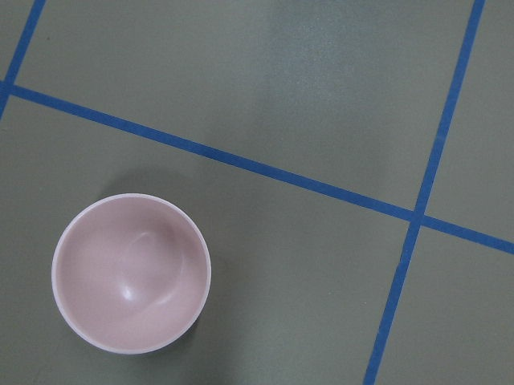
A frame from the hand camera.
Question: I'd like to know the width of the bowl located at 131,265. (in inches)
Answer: 4.7 inches

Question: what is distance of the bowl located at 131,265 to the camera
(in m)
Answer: 0.330 meters

